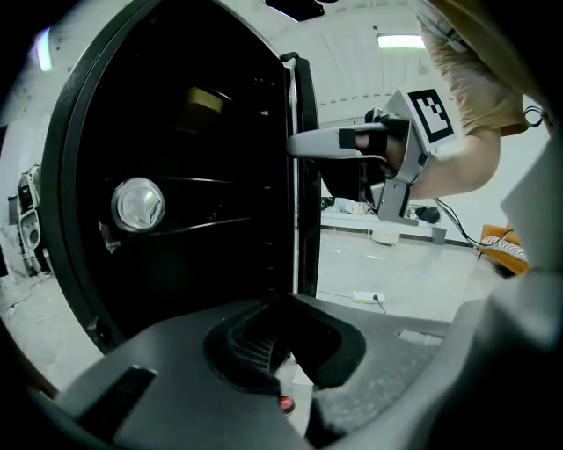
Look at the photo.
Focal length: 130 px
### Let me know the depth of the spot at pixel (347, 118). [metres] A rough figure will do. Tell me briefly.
That's 2.3 m.

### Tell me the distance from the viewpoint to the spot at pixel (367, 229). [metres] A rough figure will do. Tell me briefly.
The spot at pixel (367, 229) sits about 2.5 m away.

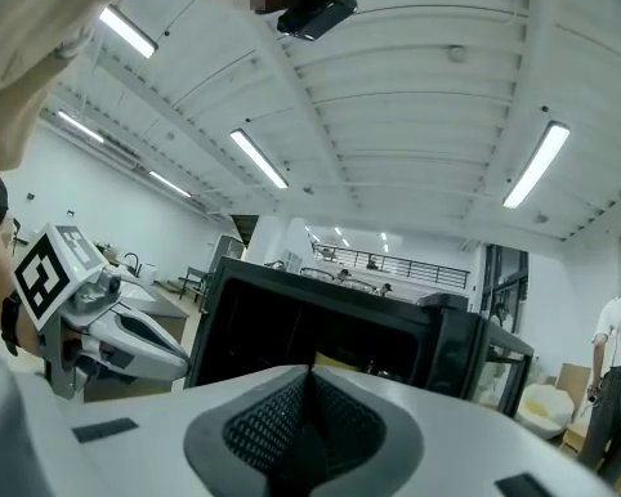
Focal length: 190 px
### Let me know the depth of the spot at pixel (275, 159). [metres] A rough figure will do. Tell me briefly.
That's 3.0 m.

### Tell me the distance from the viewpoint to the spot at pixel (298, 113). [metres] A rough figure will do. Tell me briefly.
The spot at pixel (298, 113) sits about 1.8 m away.

